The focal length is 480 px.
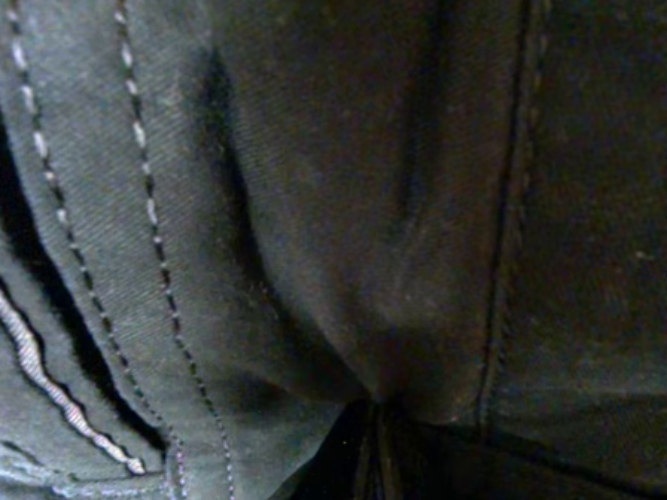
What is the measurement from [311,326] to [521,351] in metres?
0.036

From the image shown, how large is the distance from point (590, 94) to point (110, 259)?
74 mm

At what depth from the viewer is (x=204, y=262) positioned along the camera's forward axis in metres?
0.079

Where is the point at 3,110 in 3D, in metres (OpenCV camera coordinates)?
(-0.043, -0.018, 0.066)

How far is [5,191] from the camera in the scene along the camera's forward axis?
72mm

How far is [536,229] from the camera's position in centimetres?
6.8

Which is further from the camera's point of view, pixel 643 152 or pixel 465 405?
pixel 465 405

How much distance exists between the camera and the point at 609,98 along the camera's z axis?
59 mm

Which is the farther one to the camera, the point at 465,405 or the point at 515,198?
the point at 465,405

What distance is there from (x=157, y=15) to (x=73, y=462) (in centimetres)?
9.5

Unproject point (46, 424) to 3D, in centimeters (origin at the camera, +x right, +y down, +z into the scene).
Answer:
(-5.6, 3.4, 9.9)

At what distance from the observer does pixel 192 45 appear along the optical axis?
0.063m

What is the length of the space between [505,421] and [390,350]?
0.028 meters

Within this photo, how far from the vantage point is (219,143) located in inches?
2.77

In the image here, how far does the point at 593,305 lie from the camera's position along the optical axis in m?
0.071

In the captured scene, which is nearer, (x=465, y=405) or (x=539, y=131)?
(x=539, y=131)

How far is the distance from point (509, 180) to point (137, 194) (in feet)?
0.175

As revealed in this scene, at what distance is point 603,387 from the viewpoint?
0.079 metres

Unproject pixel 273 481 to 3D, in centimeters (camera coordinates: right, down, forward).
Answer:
(-1.3, 5.3, 11.1)

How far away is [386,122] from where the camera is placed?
65 mm
